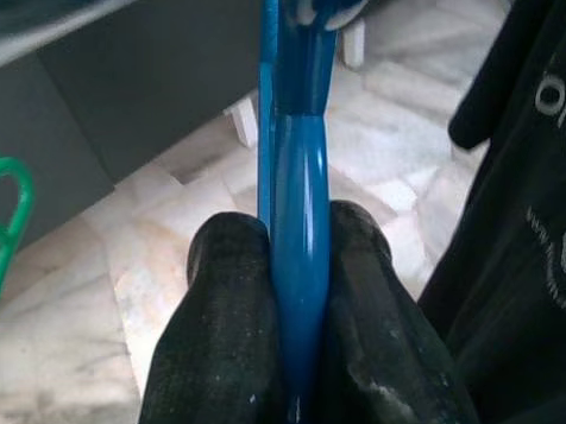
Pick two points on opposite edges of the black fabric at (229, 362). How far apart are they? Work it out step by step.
Physical span ≈ 1.7 cm
Edges: (157, 345), (280, 375)
Apparent span = sqrt((280 - 157)^2 + (375 - 345)^2) = 127 px
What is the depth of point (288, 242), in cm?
7.2
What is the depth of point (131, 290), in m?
0.991
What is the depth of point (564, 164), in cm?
36.0
